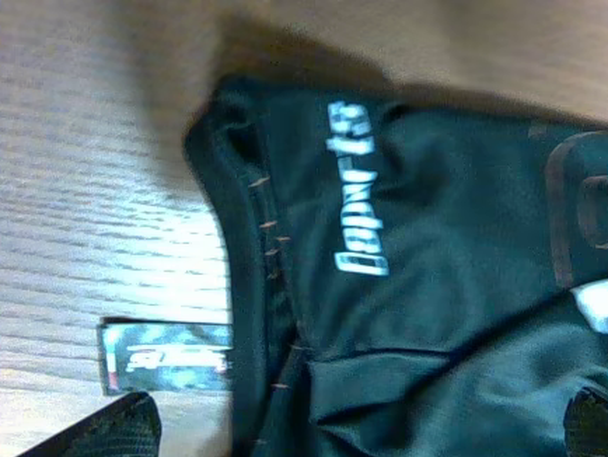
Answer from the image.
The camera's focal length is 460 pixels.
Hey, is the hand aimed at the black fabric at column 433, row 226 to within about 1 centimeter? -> No.
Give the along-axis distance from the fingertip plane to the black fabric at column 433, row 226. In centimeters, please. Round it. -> 7
